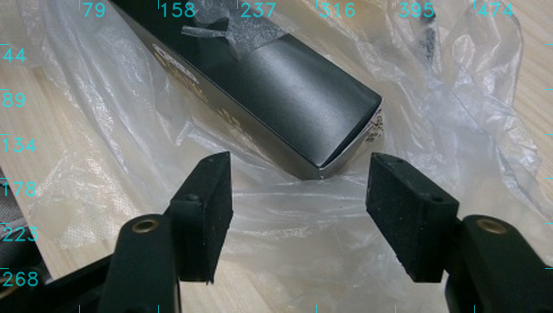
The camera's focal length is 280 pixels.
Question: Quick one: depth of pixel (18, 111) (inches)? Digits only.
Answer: 8.2

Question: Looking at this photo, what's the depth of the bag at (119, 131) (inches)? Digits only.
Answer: 7.9

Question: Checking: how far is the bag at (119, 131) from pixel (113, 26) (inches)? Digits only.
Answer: 3.5

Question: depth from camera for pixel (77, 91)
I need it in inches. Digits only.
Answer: 8.3

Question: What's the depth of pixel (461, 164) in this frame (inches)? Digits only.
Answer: 7.2

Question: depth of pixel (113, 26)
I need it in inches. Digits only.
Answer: 8.7

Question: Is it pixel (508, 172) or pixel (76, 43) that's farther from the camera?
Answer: pixel (76, 43)

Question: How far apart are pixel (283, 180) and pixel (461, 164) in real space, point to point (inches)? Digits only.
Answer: 4.5

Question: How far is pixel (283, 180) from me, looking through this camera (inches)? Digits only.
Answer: 7.2

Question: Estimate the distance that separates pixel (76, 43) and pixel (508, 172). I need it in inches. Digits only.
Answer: 12.7

